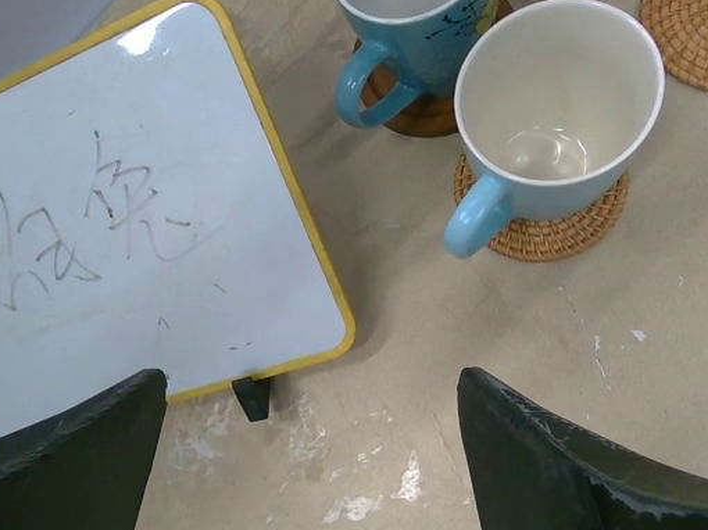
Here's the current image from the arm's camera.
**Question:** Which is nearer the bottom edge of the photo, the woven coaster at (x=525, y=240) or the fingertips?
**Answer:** the fingertips

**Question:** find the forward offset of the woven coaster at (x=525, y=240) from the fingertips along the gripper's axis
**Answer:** 15.7cm

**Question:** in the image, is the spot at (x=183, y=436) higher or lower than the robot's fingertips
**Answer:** lower

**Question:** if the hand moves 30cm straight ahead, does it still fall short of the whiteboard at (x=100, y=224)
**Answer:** nope

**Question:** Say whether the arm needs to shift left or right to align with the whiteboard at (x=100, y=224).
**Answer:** left

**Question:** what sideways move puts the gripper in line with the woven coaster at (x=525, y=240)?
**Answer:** 12.0cm to the right

